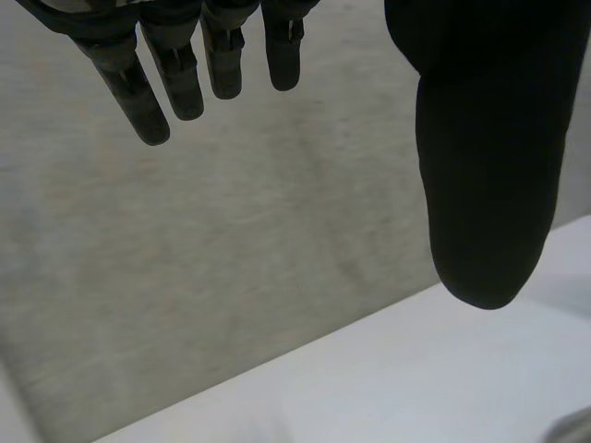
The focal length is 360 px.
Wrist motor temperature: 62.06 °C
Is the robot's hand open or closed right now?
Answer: The hand is open, with a wide gap between the thumb and the other fingers.
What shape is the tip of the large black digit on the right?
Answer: Rounded
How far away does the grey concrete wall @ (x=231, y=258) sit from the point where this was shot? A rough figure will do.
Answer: 0.65 metres
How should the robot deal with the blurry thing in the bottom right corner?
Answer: It should move the camera to get a clearer view of it before trying to touch or grasp it.
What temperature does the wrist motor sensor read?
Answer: 62.06 °C
